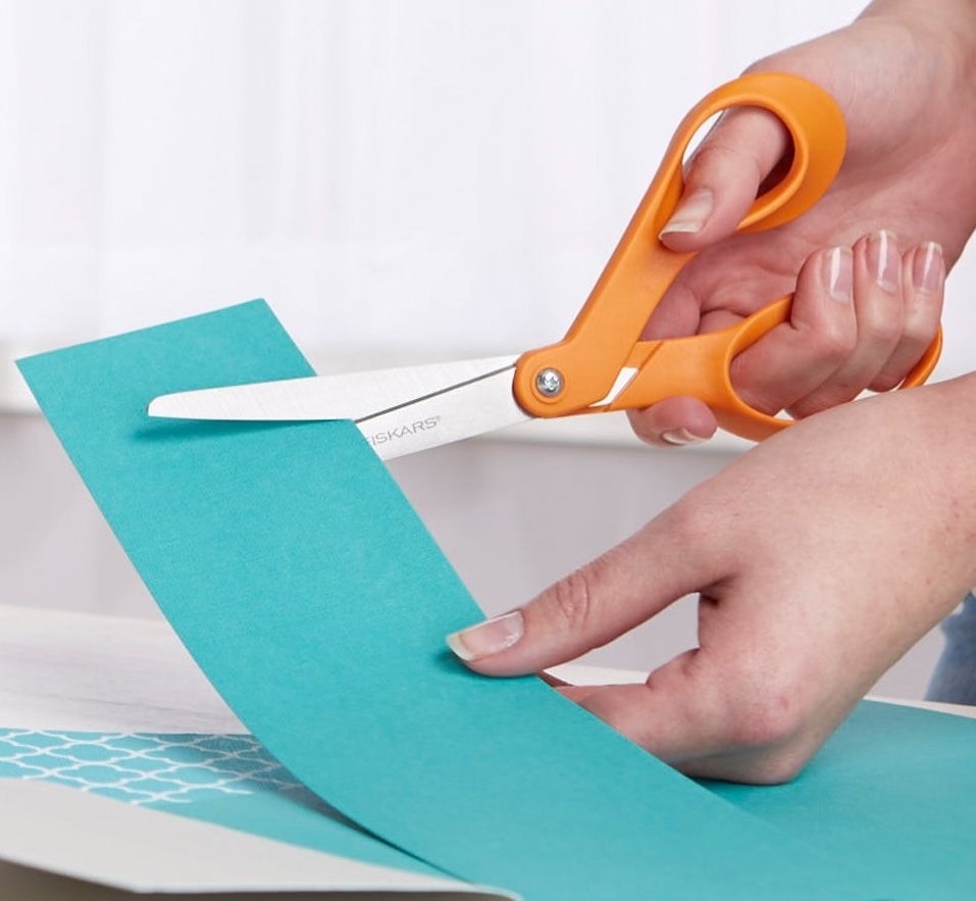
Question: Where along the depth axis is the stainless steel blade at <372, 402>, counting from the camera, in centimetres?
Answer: 51.7 centimetres.

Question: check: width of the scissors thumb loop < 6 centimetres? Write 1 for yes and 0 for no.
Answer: 1

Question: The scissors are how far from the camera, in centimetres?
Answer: 56.1 centimetres.

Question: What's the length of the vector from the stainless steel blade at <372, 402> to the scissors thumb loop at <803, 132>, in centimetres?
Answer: 14.4 centimetres.

